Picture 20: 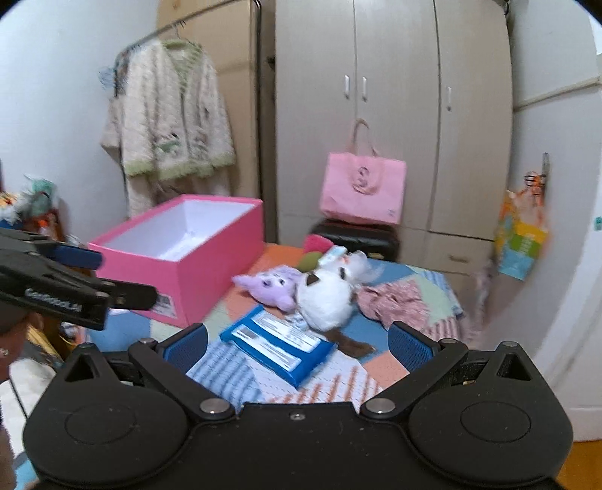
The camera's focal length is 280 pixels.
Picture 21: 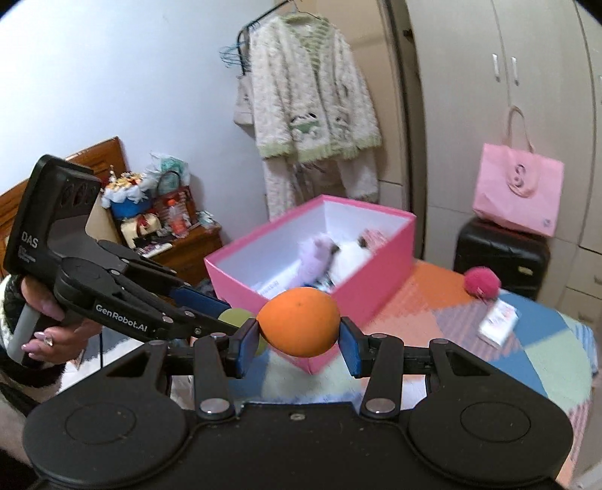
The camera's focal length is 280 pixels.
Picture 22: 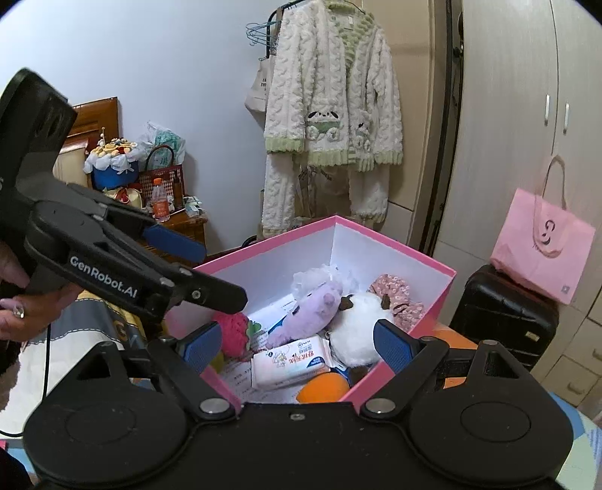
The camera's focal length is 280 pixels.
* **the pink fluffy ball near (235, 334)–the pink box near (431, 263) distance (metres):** 0.25
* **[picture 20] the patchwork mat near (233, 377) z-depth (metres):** 0.30
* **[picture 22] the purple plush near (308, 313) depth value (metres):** 0.29
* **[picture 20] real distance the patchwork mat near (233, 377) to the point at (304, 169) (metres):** 1.05
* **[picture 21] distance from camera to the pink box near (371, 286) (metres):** 0.37
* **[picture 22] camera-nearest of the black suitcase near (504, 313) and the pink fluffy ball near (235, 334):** pink fluffy ball
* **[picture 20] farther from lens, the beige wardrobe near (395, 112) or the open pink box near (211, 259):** beige wardrobe
